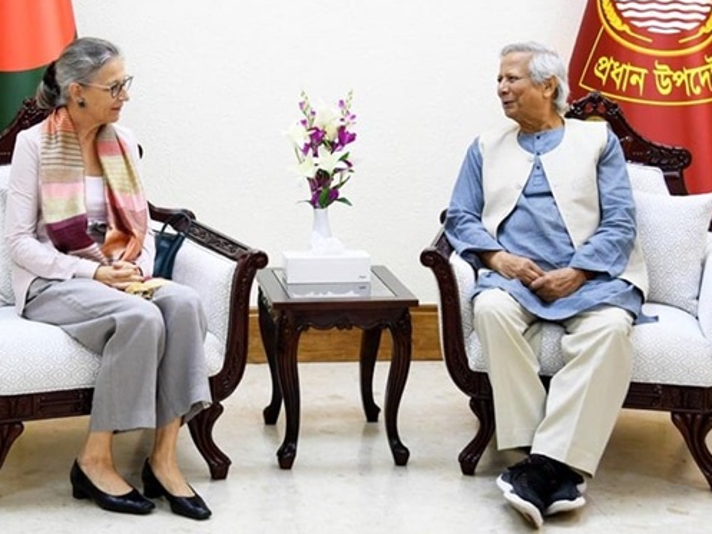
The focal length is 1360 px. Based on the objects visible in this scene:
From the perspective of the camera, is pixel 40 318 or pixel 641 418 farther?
pixel 641 418

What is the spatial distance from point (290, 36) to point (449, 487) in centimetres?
197

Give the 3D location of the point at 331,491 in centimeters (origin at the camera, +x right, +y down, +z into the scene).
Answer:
(-7, 60, 366)

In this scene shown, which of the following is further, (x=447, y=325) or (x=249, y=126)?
(x=249, y=126)

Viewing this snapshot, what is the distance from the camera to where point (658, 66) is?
4593 millimetres

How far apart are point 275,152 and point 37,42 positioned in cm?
104

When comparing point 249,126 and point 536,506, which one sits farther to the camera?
point 249,126

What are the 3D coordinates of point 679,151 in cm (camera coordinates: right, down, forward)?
(100, -36, 425)

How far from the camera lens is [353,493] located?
3.65m

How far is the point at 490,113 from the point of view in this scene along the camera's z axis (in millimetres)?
5087

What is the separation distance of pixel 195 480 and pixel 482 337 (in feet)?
2.88

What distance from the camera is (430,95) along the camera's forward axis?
506 centimetres

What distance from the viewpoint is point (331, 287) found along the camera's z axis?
3.90 m

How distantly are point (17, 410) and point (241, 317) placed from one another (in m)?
0.64

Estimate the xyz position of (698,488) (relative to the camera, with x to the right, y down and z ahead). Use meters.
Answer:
(0.94, 0.61, 3.76)

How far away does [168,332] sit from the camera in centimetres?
355

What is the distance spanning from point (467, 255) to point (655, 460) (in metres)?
0.82

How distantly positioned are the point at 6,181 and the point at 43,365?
75 centimetres

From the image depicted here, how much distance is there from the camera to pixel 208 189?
501cm

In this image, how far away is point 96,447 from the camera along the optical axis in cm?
353

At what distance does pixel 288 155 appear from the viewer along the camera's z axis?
198 inches
